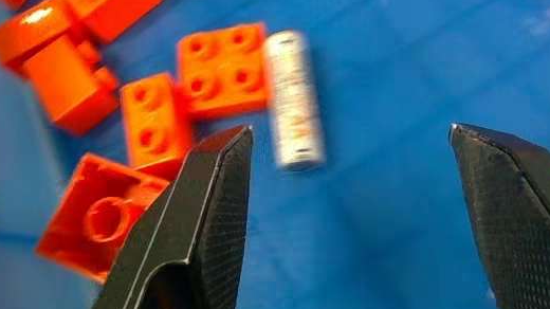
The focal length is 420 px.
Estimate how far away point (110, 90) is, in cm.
15.9
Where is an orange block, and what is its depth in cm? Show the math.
Pixel: (221, 68)
Opposite edges: (179, 74), (263, 68)
Size in the image = √((263 - 179)² + (74 - 68)²) = 84 px
True size ≈ 3.2 cm
Depth = focal length · true size / size in the image = 420 · 3.2 / 84 = 16.0 cm
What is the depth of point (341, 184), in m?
0.135
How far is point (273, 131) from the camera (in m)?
0.146
